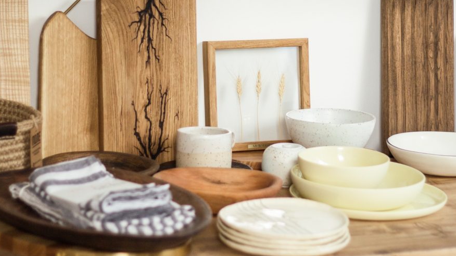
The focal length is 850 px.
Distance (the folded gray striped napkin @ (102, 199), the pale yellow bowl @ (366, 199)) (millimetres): 436
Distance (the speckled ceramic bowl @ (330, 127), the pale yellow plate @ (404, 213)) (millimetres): 292
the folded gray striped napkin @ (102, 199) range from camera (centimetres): 119.6
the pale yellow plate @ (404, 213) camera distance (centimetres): 135.7
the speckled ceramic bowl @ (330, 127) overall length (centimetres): 16.4
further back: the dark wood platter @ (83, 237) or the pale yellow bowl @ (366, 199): pale yellow bowl
